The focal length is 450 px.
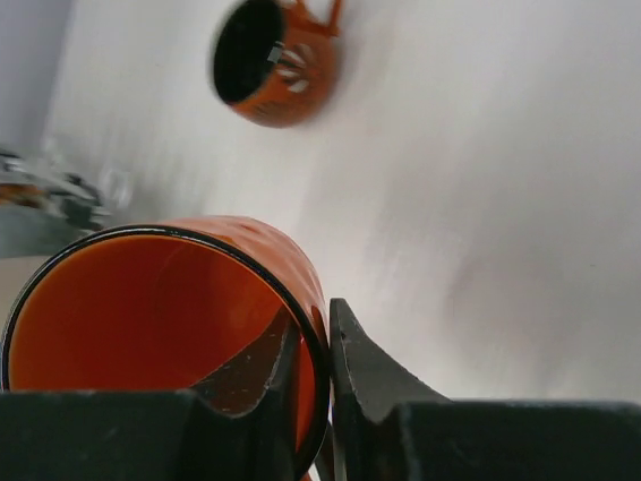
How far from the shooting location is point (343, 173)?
0.28m

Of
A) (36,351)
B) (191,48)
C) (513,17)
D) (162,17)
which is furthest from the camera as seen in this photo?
(162,17)

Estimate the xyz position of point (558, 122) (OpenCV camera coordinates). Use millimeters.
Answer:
(111, -55, 205)

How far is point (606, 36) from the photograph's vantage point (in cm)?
19.5

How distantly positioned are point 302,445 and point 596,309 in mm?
148

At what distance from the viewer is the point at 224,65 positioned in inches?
11.86

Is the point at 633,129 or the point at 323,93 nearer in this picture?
the point at 633,129

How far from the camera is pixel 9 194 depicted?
1.405ft

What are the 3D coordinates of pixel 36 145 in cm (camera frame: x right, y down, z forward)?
(-38.3, -12.8, 60.1)

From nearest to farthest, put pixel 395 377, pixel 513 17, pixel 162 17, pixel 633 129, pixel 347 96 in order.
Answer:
1. pixel 395 377
2. pixel 633 129
3. pixel 513 17
4. pixel 347 96
5. pixel 162 17

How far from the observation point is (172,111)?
1.317 ft

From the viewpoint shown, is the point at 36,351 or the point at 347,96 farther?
the point at 347,96

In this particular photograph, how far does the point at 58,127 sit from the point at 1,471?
630 mm

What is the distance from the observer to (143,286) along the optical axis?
0.17m

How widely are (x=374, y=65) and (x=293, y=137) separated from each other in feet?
0.24

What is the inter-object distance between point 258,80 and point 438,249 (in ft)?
0.53

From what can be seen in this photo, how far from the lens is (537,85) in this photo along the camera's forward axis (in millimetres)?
212

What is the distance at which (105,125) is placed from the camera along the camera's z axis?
0.48 metres

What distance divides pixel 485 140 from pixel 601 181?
2.27 inches

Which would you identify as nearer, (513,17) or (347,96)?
(513,17)

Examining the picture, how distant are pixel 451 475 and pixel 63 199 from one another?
0.44m

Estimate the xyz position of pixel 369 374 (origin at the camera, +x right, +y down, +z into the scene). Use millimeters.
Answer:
(10, 26, 85)

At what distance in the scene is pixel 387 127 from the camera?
26.2 centimetres
